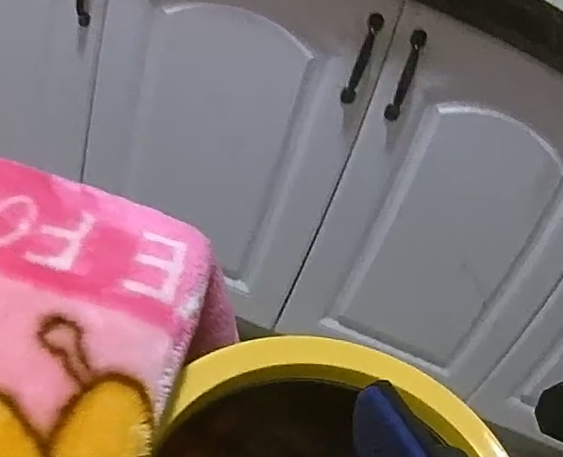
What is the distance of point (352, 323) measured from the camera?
884mm

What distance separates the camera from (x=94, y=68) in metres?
0.736

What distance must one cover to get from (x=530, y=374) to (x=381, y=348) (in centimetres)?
29.0

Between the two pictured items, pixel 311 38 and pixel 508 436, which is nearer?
pixel 311 38

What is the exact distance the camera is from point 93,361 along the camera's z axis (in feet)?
0.699

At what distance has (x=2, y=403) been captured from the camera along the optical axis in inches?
7.06

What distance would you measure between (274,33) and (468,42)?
25.6 cm

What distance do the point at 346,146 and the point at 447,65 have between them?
0.598ft

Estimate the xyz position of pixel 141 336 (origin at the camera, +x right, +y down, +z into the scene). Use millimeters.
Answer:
(-64, 50, 236)

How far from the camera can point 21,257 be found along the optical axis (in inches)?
9.70

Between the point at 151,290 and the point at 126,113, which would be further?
the point at 126,113

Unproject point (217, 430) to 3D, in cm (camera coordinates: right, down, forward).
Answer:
(-3.8, 13.4, 33.3)

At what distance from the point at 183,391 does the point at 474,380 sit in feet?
2.493

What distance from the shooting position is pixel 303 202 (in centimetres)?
78.8

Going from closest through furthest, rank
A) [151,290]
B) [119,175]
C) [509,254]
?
[151,290], [509,254], [119,175]

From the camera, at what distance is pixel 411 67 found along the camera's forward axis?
64.0cm

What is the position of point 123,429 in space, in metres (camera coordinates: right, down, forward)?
(-0.060, 0.081, 0.195)

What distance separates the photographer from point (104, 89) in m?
0.753

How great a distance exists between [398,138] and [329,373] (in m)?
0.447

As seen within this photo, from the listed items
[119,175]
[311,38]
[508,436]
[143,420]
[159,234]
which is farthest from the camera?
[508,436]

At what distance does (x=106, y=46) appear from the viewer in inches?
28.12

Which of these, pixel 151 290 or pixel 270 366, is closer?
pixel 151 290

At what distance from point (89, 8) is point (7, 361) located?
63.8 cm
